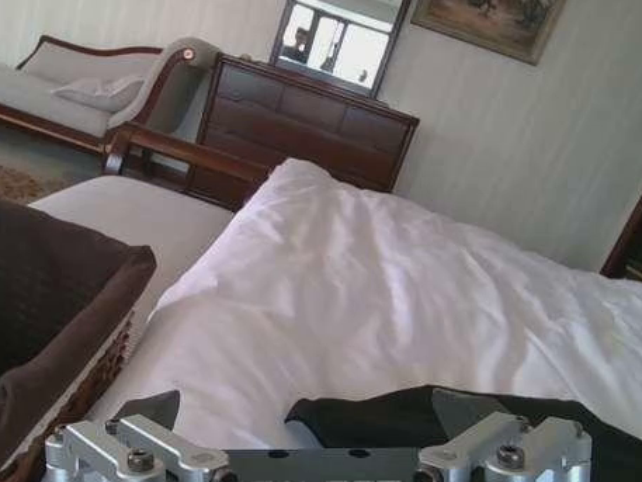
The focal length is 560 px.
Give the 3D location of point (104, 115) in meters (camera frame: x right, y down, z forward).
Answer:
(-1.096, -0.634, 2.768)

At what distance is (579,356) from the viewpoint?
809mm

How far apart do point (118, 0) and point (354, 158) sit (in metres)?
1.692

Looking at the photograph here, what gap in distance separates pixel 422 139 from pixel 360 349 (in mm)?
3055

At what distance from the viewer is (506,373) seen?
2.174 feet

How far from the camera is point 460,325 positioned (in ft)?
2.489

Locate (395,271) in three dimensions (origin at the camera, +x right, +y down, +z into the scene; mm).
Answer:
(116, 50, 882)

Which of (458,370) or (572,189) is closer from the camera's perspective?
(458,370)

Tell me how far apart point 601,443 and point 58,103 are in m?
2.847

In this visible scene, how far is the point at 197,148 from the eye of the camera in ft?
5.362

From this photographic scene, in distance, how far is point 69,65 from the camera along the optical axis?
3154 millimetres

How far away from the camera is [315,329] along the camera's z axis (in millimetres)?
562

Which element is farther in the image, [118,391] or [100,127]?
[100,127]

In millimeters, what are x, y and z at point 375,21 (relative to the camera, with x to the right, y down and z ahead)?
(310, -1260, 3301)

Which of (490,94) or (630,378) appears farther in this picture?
(490,94)

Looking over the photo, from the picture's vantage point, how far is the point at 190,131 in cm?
326.2

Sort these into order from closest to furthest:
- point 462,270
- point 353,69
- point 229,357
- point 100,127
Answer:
1. point 229,357
2. point 462,270
3. point 100,127
4. point 353,69

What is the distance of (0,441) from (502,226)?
361.9 cm

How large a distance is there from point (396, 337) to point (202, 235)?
2.525ft

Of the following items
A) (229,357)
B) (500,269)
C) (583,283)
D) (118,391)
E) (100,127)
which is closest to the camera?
(118,391)

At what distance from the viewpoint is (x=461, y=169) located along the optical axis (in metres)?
3.535

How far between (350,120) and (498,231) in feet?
4.234

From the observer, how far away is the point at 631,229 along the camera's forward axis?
3.502 metres
